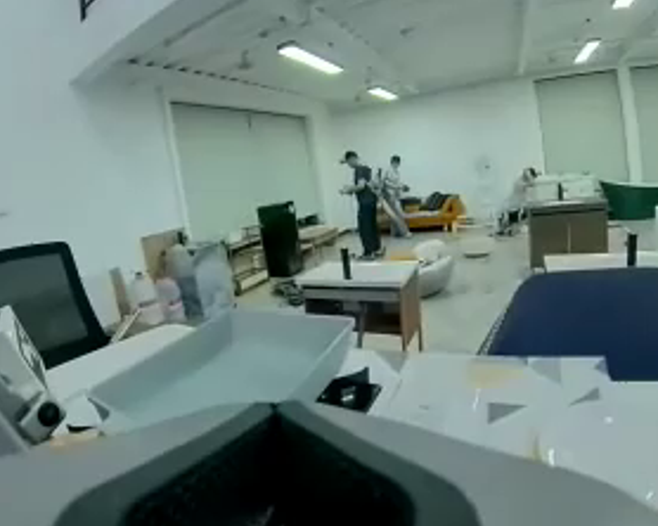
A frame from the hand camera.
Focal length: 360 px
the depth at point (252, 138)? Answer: 499.2 centimetres
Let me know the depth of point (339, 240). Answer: 609.1 centimetres
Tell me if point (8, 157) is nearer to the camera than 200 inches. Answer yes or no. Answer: Yes
